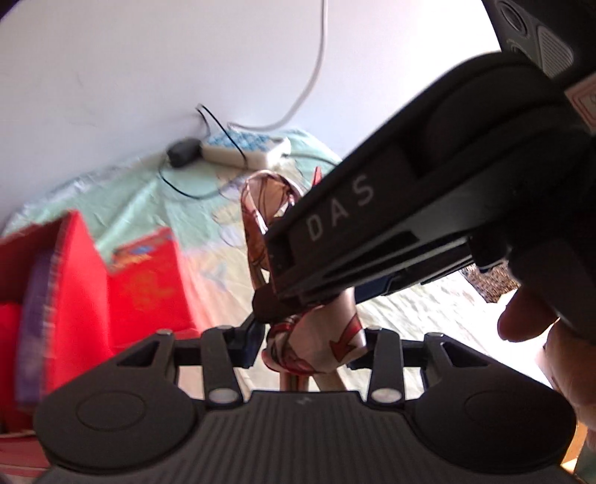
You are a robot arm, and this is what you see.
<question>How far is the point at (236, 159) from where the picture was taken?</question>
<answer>approximately 19.3 inches</answer>
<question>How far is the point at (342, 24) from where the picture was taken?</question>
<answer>approximately 20.8 inches</answer>
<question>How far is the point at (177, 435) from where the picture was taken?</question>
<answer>approximately 1.7 inches</answer>
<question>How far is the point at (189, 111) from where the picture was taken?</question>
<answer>approximately 20.9 inches</answer>
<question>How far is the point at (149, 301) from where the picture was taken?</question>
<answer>approximately 9.2 inches</answer>
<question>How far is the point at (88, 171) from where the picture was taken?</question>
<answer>approximately 19.0 inches</answer>
